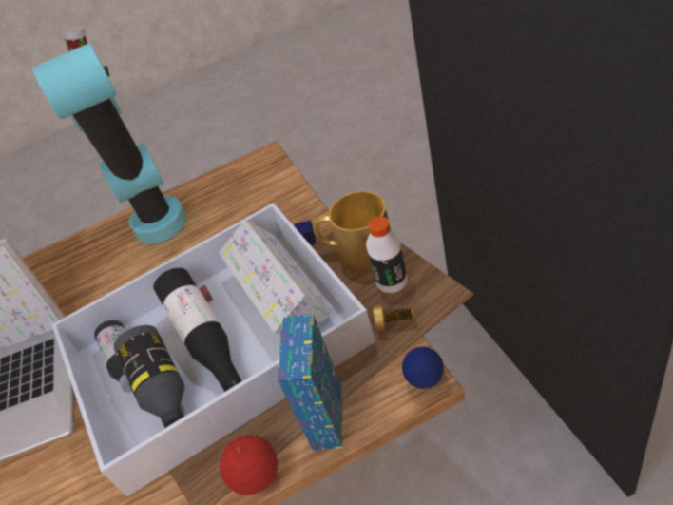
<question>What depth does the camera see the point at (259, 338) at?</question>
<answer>~102 cm</answer>
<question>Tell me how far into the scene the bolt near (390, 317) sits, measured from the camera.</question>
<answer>~97 cm</answer>
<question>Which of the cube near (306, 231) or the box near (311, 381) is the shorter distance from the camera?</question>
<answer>the box</answer>
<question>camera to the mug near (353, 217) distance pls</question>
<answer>~110 cm</answer>
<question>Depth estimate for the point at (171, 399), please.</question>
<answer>~91 cm</answer>
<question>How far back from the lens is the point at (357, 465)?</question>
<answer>~164 cm</answer>
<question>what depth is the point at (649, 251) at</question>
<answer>~97 cm</answer>
